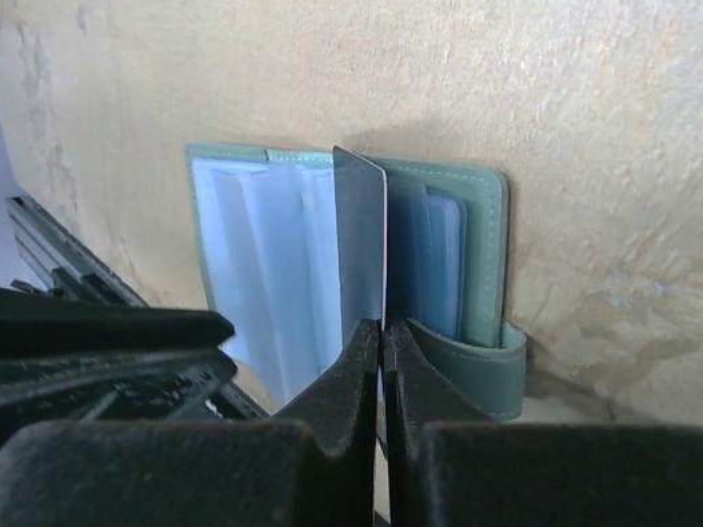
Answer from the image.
Query: How far is the card holder seen at (450, 200) from me, looking through this camera, in cm? Format: JSON
Result: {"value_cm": 13.9}
Query: How far must I translate sideways so my jaws align with the card holder seen at (450, 200), in cm? Format: JSON Positive means right.
Result: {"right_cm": 1.8}
